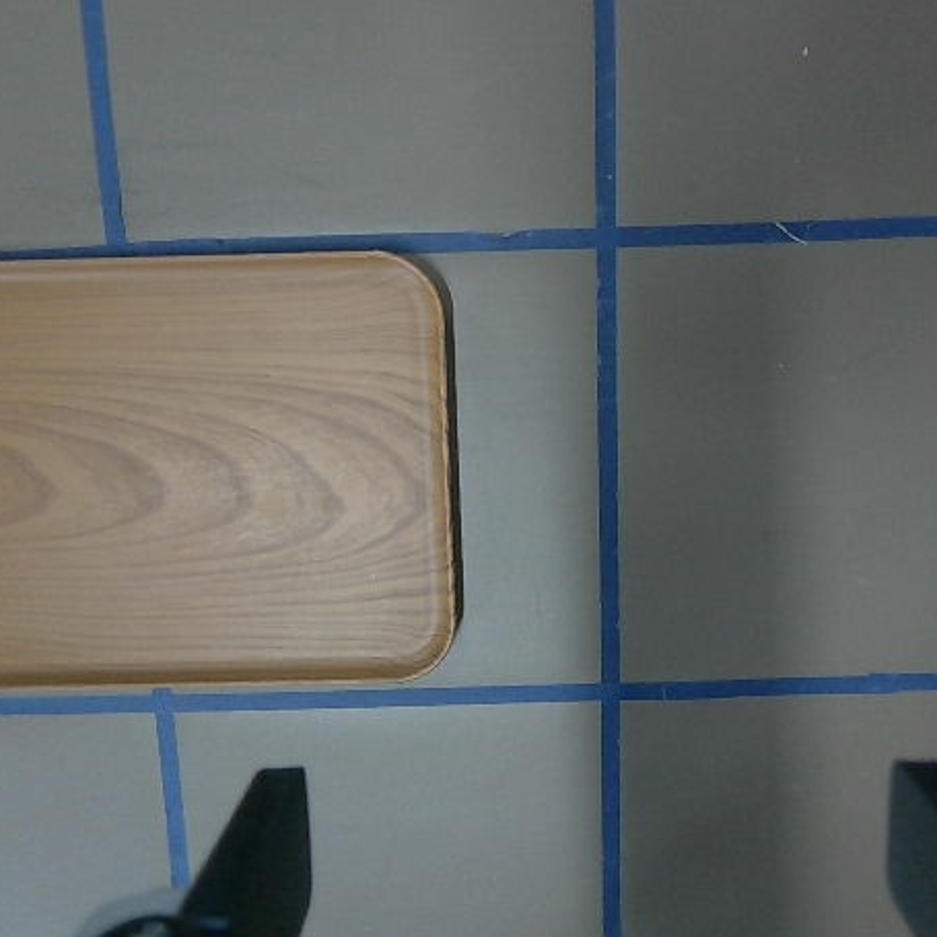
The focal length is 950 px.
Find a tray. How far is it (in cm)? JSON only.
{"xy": [163, 468], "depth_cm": 49.2}
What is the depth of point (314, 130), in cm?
46.2
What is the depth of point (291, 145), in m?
0.463
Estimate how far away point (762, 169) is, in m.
0.465
